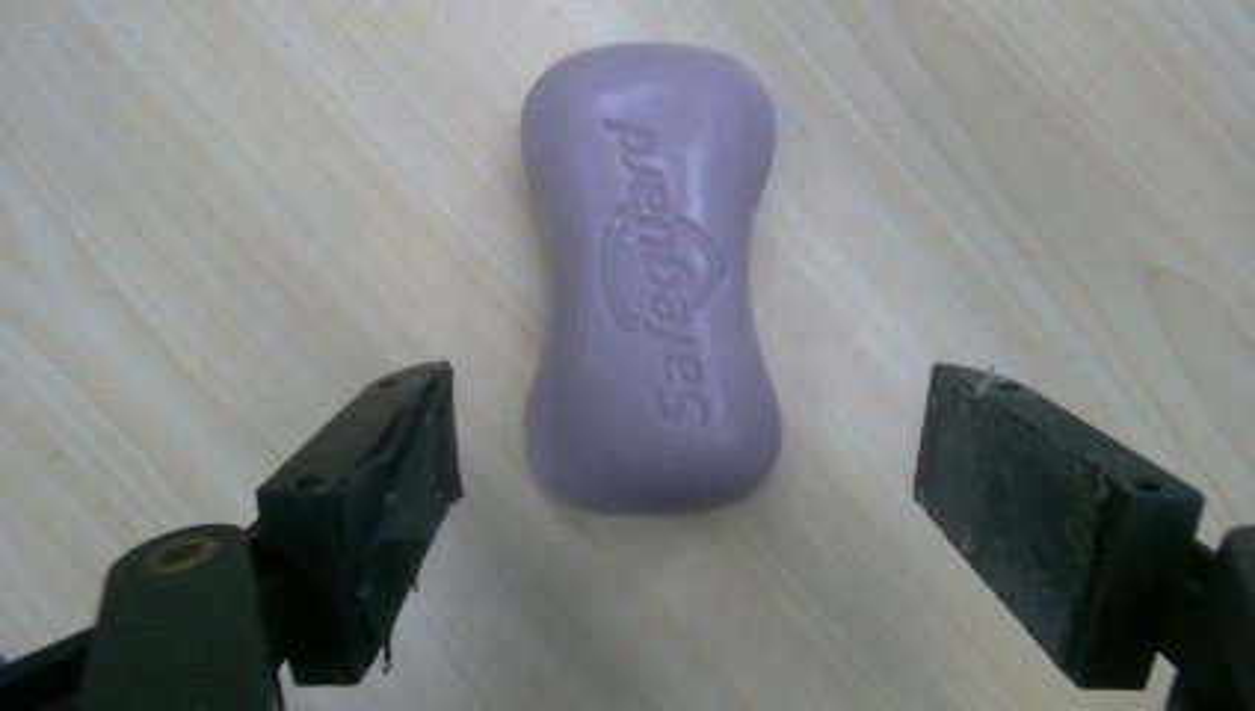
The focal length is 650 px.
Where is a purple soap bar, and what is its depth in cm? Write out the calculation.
Position in the image: (652, 436)
Edges: (648, 45), (653, 510)
Apparent size = sqrt((653 - 648)^2 + (510 - 45)^2) = 465 px
Physical size ≈ 8.7 cm
Distance = focal length * physical size / apparent size = 650 * 8.7 / 465 = 12.2 cm
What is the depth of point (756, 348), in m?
0.12
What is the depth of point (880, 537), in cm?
15.5
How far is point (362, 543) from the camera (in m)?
0.07
